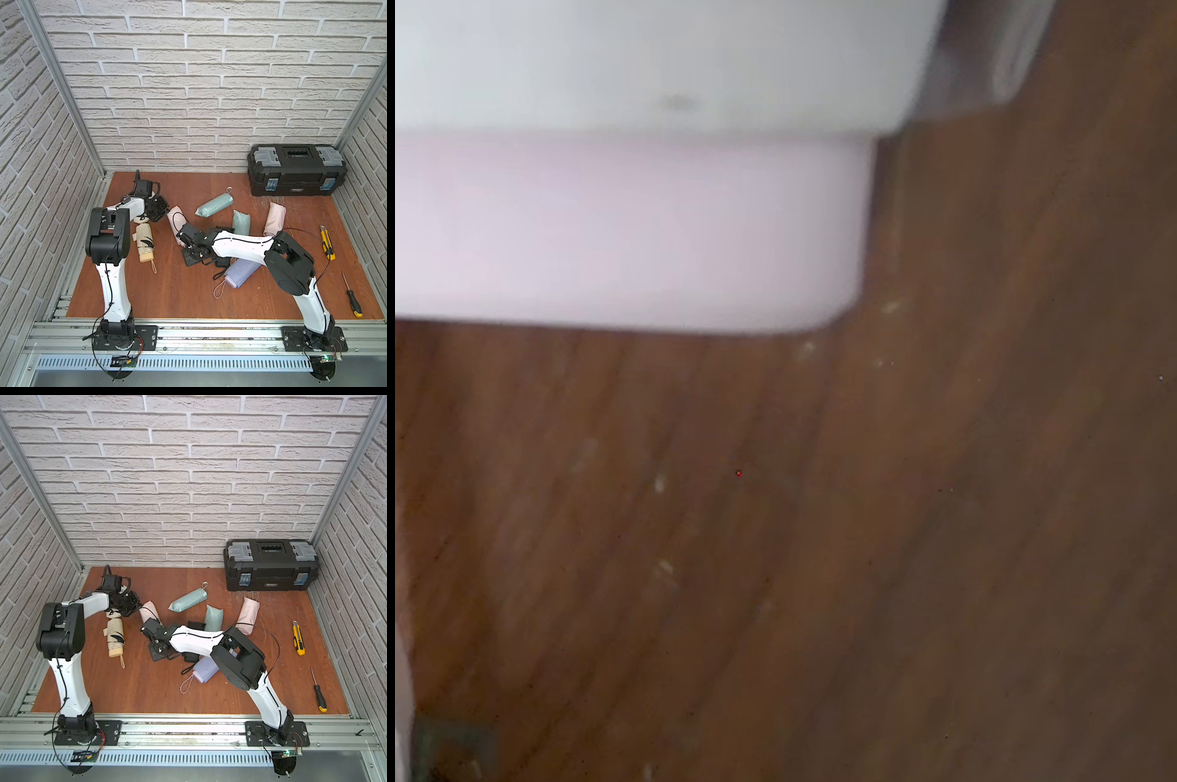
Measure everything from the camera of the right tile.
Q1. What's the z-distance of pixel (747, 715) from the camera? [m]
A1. 0.097

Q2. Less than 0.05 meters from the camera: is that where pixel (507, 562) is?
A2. no

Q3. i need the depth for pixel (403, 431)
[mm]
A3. 84

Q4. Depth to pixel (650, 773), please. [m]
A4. 0.095

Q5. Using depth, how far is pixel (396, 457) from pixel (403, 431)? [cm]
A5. 0.3

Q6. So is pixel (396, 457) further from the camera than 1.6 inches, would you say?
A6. yes

